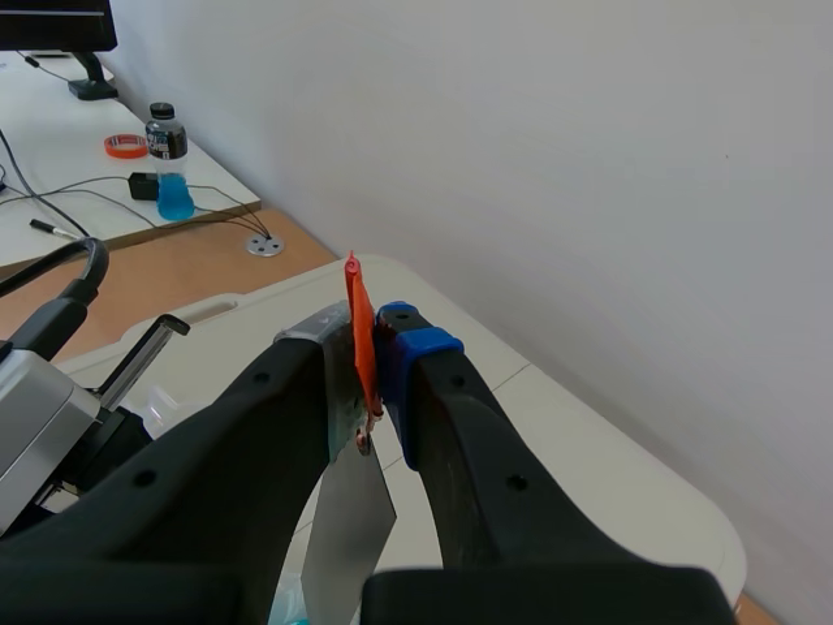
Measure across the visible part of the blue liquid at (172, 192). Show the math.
True size ≈ 9.1 cm
Opposite edges: (169, 173), (178, 219)
Apparent size = √((178 − 169)² + (219 − 173)²) = 47 px
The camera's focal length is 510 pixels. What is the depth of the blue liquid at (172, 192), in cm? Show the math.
Depth = focal length × true size ÷ apparent size = 510 × 9.1 ÷ 47 = 98.7 cm
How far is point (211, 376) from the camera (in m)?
0.50
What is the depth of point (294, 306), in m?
0.59
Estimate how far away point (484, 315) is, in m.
0.82
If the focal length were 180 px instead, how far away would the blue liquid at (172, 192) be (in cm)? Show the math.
Depth = focal length × true size ÷ apparent size = 180 × 9.1 ÷ 47 = 34.9 cm
